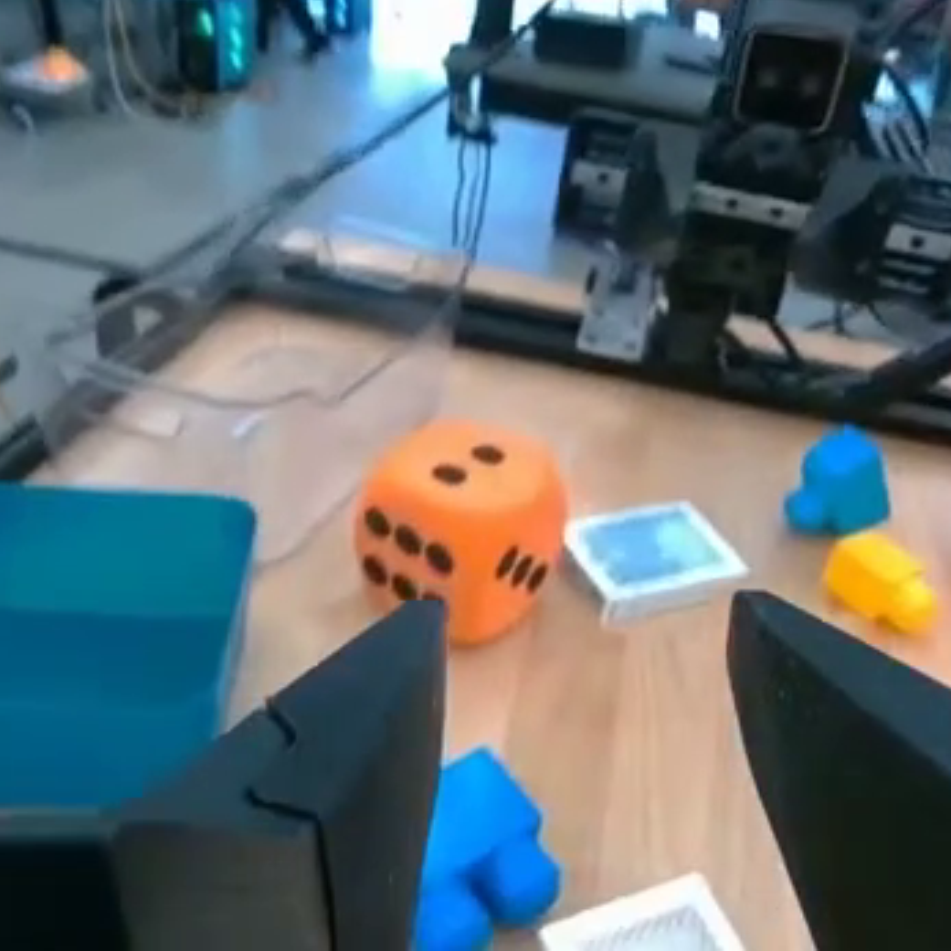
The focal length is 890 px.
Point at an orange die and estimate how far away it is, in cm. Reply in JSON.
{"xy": [459, 516], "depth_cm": 39.5}
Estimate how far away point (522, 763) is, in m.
0.381
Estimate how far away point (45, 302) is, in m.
2.514
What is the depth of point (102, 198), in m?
3.222
